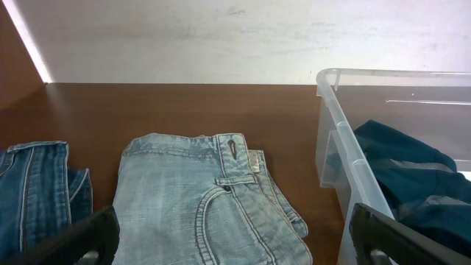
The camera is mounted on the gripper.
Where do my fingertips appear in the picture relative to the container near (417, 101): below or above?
below

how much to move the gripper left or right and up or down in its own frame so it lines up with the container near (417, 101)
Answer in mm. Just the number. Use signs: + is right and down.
(+245, +30)

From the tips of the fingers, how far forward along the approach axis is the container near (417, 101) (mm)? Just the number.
235

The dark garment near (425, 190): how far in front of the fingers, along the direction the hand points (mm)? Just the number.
107

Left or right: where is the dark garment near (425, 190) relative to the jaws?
right

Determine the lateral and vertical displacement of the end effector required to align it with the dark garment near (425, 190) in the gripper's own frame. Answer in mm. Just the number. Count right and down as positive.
(+180, +75)

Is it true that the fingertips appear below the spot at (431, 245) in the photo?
no

